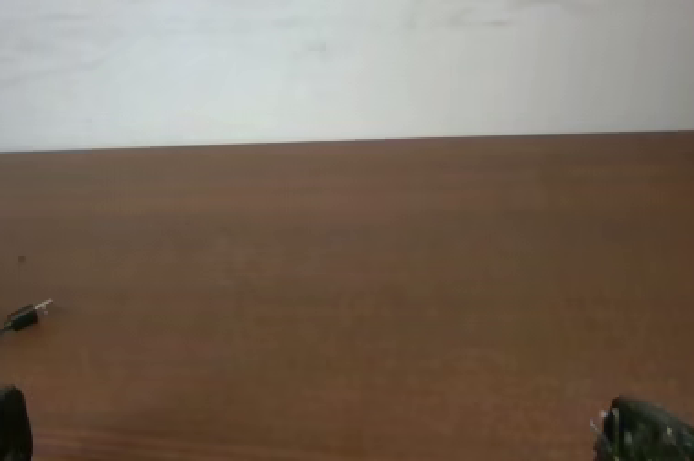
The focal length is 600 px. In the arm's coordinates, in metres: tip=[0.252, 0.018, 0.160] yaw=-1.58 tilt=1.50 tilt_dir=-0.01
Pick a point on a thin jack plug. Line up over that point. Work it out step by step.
Thin jack plug: pixel (30, 315)
Where the gripper would land: below the picture
Offset right in the picture ~ -0.213 m
Offset up in the picture ~ 0.248 m
Picture right, in the arm's axes = (cos(yaw), sin(yaw)) = (cos(-1.58), sin(-1.58)) = (-0.009, -1.000)
Picture up, in the arm's axes = (-sin(yaw), cos(yaw)) = (1.000, -0.009)
Move = offset right * picture right + offset up * picture up = -0.213 * (-0.009, -1.000) + 0.248 * (1.000, -0.009) = (0.250, 0.211) m
Goal = tip + move = (0.252, 0.018) + (0.250, 0.211) = (0.502, 0.229) m
Length of the move = sqrt(0.250**2 + 0.211**2) = 0.327 m
Lined up before moving (within 0.02 m)? 0.327 >= 0.02, so no
